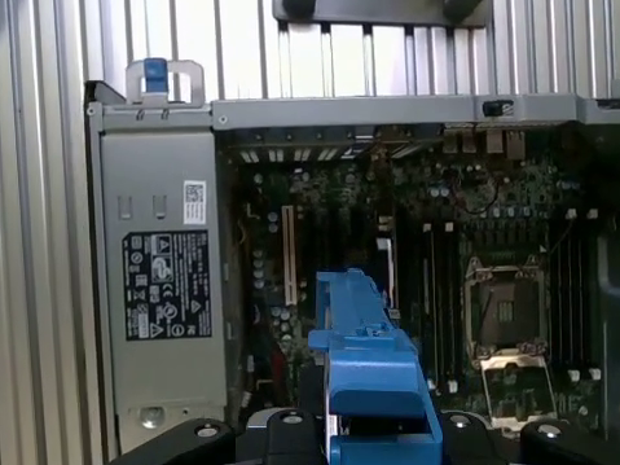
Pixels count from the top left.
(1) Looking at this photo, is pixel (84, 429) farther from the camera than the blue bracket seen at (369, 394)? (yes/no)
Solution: yes
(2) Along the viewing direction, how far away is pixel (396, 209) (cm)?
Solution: 45.8 centimeters
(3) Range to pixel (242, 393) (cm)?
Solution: 40.8 centimeters
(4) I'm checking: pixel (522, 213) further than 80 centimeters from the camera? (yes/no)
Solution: no
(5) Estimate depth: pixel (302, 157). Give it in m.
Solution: 0.412 meters
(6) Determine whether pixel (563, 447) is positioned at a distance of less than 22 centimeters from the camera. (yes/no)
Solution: yes
